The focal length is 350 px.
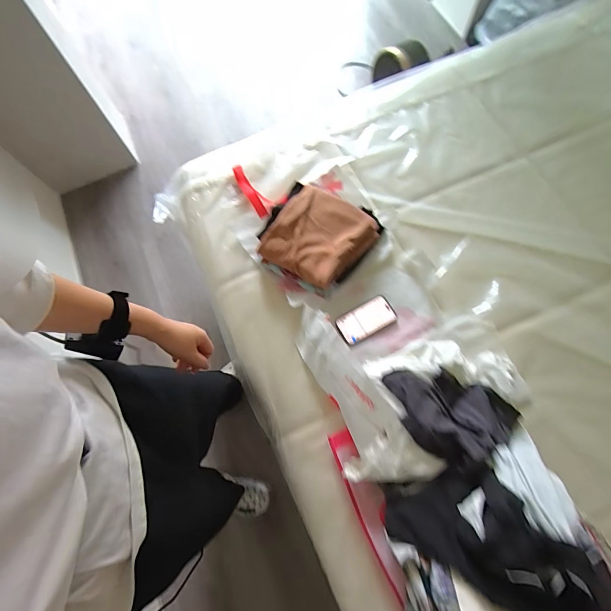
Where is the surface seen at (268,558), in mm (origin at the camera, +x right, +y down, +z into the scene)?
(-118, 799, 1107)

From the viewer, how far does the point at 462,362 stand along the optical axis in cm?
82.7

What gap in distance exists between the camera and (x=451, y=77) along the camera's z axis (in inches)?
46.92

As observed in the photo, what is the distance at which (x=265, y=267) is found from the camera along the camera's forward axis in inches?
37.10

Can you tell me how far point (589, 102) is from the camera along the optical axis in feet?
3.680

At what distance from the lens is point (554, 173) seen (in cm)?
106.4

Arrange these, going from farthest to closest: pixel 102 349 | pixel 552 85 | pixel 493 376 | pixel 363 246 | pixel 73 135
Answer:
pixel 73 135 → pixel 552 85 → pixel 363 246 → pixel 493 376 → pixel 102 349

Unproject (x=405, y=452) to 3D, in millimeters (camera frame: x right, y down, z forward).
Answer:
(203, 299, 711)

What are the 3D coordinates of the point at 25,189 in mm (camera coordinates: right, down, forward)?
(-1071, -442, 1342)

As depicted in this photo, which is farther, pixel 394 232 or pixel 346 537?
pixel 394 232

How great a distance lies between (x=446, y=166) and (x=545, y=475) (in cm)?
85.5

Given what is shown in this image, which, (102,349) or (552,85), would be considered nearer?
(102,349)

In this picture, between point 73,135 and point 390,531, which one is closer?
point 390,531

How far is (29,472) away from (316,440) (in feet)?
2.146

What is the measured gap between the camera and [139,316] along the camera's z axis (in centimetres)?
47.9

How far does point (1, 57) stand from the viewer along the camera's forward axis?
3.814 feet

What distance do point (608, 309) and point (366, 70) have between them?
1583 mm

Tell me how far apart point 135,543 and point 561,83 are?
163.1 cm

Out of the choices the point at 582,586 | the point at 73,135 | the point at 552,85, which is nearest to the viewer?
the point at 582,586

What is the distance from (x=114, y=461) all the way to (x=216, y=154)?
96.4 cm

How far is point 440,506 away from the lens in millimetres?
662

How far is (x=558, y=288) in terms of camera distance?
37.05 inches

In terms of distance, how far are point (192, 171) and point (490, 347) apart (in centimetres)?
99.6
